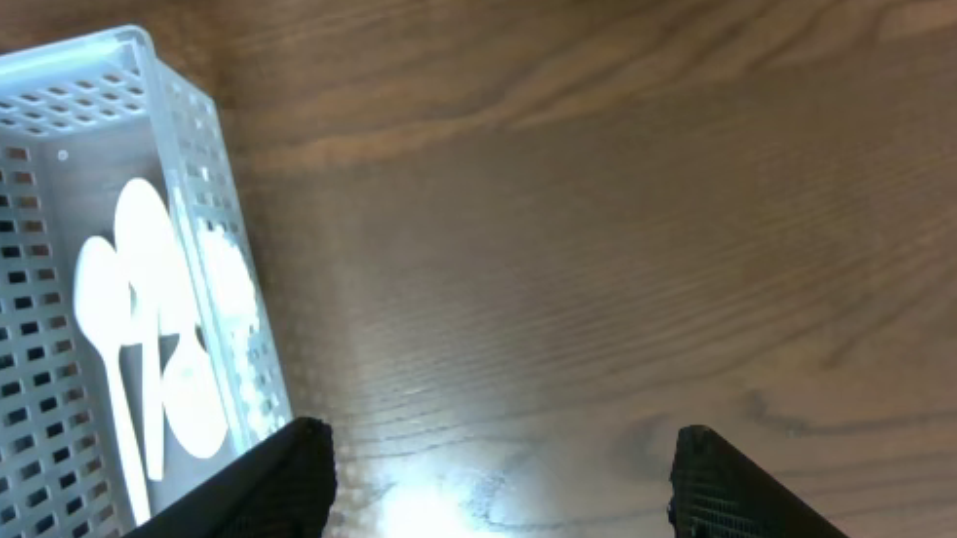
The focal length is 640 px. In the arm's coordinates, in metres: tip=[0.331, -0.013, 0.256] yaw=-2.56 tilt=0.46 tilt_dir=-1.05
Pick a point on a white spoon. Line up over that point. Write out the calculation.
White spoon: at (100, 303)
Going straight down, the gripper lands at: (487, 317)
Offset right in the image ≈ -0.215 m
Offset up in the image ≈ 0.008 m
Image right, in the arm's axes = (cos(yaw), sin(yaw)) = (cos(-2.56), sin(-2.56)) = (-0.836, -0.549)
Image up, in the arm's axes = (-sin(yaw), cos(yaw)) = (0.549, -0.836)
Move = offset right × image right + offset up × image up = -0.215 × (-0.836, -0.549) + 0.008 × (0.549, -0.836) = (0.184, 0.111) m
New position = tip + move = (0.331, -0.013) + (0.184, 0.111) = (0.515, 0.098) m
Length of the move = √(0.184² + 0.111²) = 0.215 m
Lined up before moving (within 0.02 m)? 0.215 ≥ 0.02, so no
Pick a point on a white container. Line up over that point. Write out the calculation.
White container: at (26, 129)
Going straight down, the gripper lands at: (487, 317)
Offset right in the image ≈ -0.246 m
Offset up in the image ≈ 0.102 m
Image right, in the arm's axes = (cos(yaw), sin(yaw)) = (cos(-2.56), sin(-2.56)) = (-0.836, -0.549)
Image up, in the arm's axes = (-sin(yaw), cos(yaw)) = (0.549, -0.836)
Move = offset right × image right + offset up × image up = -0.246 × (-0.836, -0.549) + 0.102 × (0.549, -0.836) = (0.262, 0.050) m
New position = tip + move = (0.331, -0.013) + (0.262, 0.050) = (0.593, 0.037) m
Length of the move = √(0.262² + 0.050²) = 0.267 m
Lined up before moving (within 0.02 m)? 0.267 ≥ 0.02, so no
